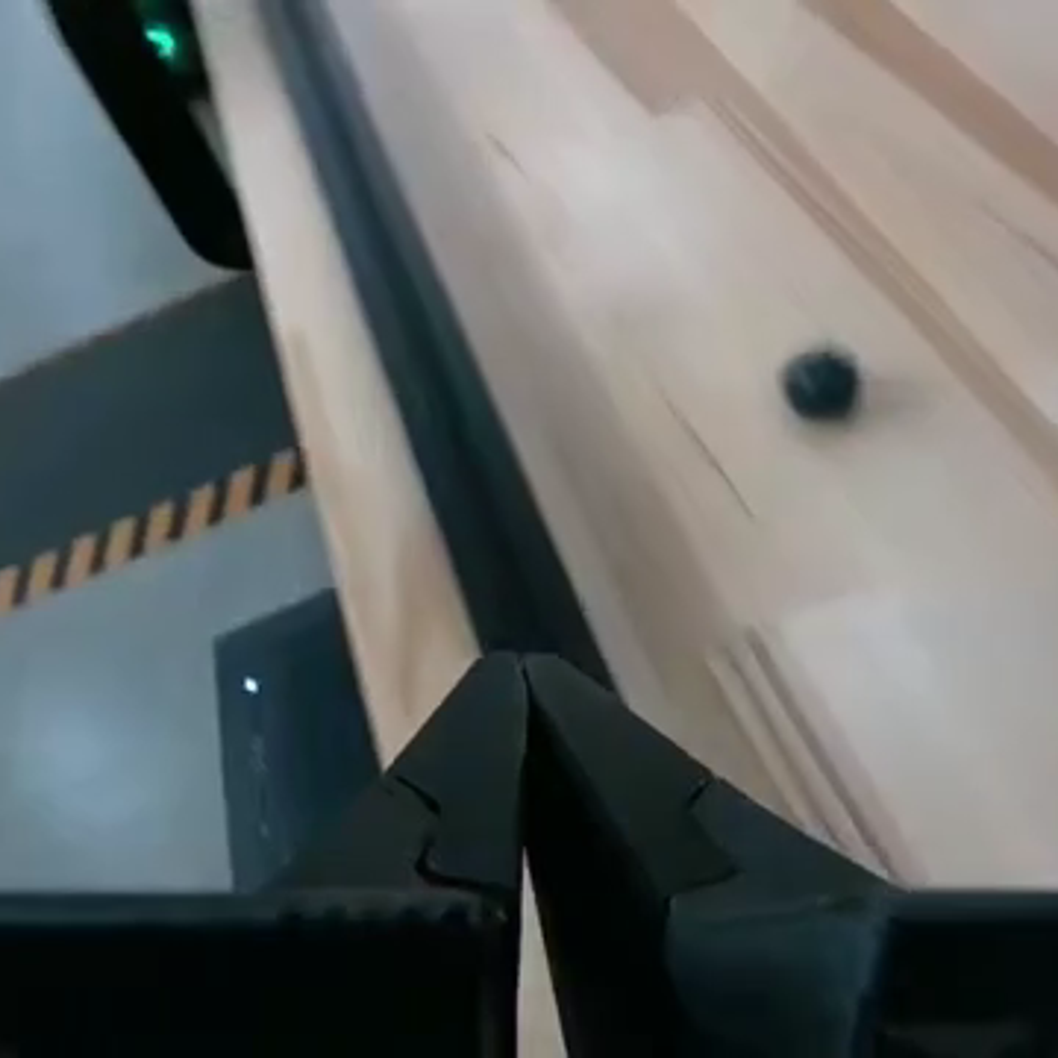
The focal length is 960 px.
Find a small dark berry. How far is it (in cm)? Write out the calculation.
Position in the image: (824, 371)
Opposite edges: (783, 383), (859, 383)
Size in pixels = 859 − 783 = 76 px
Physical size ≈ 1.5 cm
Depth = focal length × physical size ÷ size in pixels = 960 × 1.5 ÷ 76 = 18.9 cm
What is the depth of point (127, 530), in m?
1.389
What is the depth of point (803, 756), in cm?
16.0
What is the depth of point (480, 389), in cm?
20.3
